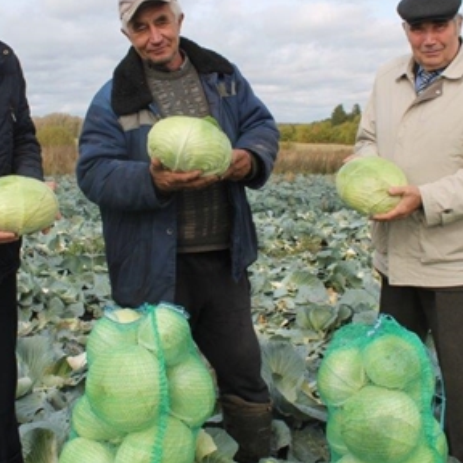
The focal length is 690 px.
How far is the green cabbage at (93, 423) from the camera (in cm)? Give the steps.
Endpoints: (76, 400), (118, 442)
Actual size ≈ 22.4 cm
Size in the image = √((118 − 76)² + (442 − 400)²) = 59 px
Depth = focal length × actual size ÷ size in the image = 690 × 22.4 ÷ 59 = 262.0 cm
